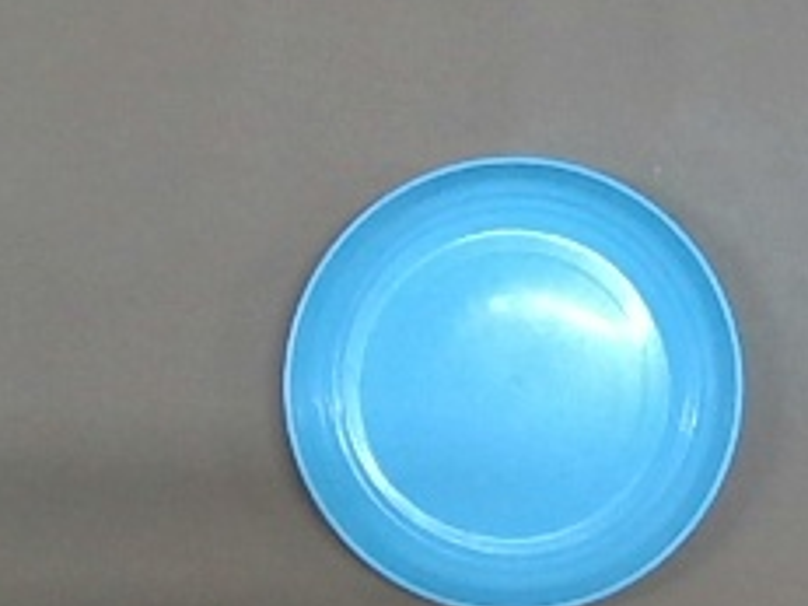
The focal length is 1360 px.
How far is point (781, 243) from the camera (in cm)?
60.8
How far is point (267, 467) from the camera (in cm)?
60.5
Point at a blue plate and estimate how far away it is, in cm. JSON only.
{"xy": [512, 387], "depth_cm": 60.2}
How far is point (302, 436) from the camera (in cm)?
58.4
